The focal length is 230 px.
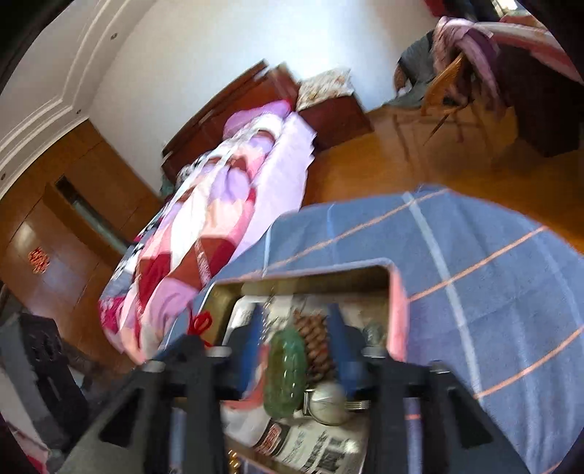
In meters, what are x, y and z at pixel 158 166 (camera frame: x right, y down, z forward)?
(-1.944, -1.217, 2.627)

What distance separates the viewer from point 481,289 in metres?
0.11

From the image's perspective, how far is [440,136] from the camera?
1.11 metres

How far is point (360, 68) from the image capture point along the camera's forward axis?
1.46 m

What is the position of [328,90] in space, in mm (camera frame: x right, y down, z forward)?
(269, -1261, 1421)

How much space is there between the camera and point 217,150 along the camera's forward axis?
63.92 inches

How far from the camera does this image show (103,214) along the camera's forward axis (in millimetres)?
2187

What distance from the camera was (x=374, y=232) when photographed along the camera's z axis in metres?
0.20

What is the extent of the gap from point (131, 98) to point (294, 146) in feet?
8.32

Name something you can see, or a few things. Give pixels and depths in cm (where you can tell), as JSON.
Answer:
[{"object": "wristwatch", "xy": [329, 403], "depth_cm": 11.1}, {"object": "green bangle", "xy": [285, 376]}]

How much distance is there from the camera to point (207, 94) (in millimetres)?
1840

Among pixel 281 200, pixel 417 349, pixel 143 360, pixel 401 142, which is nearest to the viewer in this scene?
pixel 417 349

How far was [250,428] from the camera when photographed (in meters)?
0.14

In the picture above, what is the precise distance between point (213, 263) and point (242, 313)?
40.5 cm

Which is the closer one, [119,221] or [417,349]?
[417,349]

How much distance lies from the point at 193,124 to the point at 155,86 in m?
0.82

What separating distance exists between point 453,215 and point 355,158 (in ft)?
5.06

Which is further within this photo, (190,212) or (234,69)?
(234,69)
